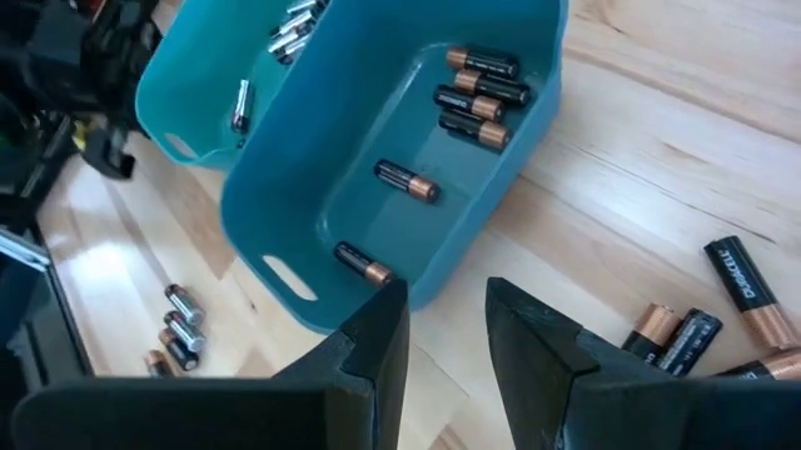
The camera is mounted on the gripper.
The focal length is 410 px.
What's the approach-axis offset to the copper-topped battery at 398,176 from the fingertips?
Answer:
Approximately 170 mm
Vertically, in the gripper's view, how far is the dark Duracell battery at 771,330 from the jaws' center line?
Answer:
Down 43 mm
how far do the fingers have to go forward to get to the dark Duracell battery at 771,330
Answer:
Approximately 47 mm
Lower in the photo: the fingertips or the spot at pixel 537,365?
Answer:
The spot at pixel 537,365
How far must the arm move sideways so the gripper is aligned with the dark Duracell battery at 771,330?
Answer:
Right 142 mm
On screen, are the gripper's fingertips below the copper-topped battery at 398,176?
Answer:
Yes
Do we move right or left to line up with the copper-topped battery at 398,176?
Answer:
Left
